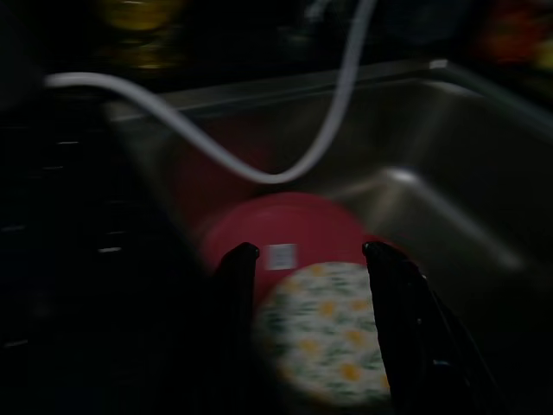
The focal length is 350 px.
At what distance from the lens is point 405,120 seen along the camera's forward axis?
21.62 inches

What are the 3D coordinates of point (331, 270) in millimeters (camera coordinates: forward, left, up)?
(367, -55, -67)

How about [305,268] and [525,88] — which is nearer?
[305,268]

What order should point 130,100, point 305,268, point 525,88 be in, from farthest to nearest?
point 525,88 → point 305,268 → point 130,100

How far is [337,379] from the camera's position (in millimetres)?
333

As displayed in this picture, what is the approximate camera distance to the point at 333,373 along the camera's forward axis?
0.34 metres

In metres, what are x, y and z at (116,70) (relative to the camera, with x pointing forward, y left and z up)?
(0.311, 0.146, 0.122)

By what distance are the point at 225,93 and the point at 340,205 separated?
10.91 inches

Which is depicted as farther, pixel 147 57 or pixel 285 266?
pixel 285 266

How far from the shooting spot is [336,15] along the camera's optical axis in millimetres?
380

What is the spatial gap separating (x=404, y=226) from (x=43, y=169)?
19.44 inches

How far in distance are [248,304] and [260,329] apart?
0.27 metres

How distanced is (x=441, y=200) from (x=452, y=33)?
0.875 feet

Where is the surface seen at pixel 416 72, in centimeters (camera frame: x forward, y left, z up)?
(51.9, -20.5, 20.1)

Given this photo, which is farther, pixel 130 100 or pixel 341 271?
pixel 341 271

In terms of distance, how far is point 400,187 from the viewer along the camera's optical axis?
0.60m

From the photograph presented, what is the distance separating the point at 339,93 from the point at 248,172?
16.4 centimetres

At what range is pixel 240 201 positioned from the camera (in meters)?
0.45

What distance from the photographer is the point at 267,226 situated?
0.43 m

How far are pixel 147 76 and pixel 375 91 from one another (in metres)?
0.30

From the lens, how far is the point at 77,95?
0.904 ft

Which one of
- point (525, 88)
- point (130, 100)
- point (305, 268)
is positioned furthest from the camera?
point (525, 88)

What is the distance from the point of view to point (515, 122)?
1.575 feet
